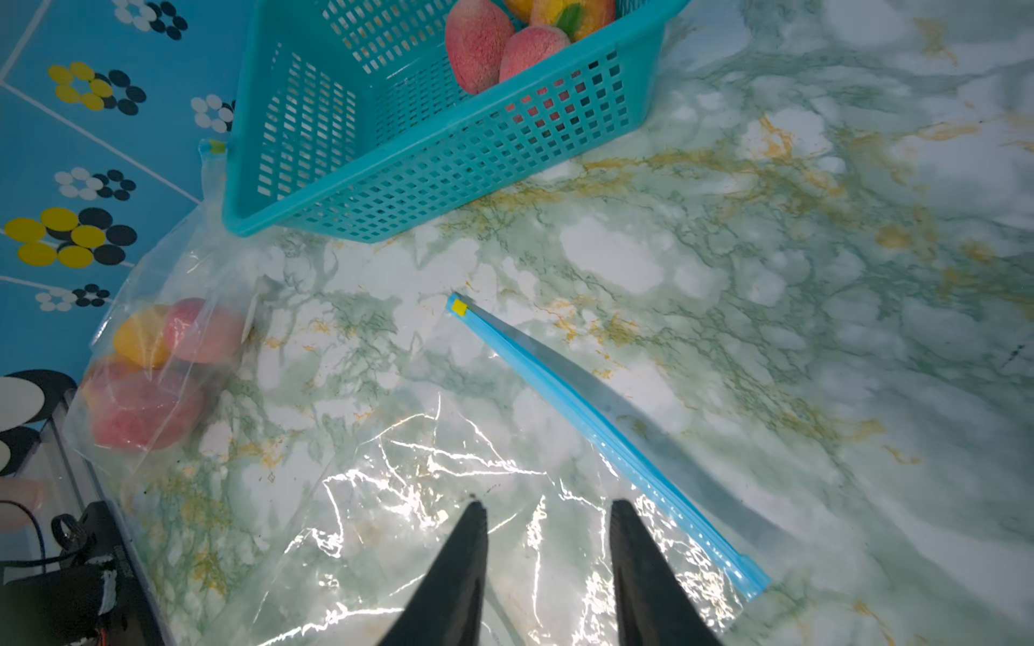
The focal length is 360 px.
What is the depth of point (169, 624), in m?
0.32
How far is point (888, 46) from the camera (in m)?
0.23
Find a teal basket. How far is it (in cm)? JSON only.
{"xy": [325, 77], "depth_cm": 37.5}
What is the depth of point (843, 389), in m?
0.20
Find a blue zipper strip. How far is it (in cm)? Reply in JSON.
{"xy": [558, 393], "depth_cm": 24.0}
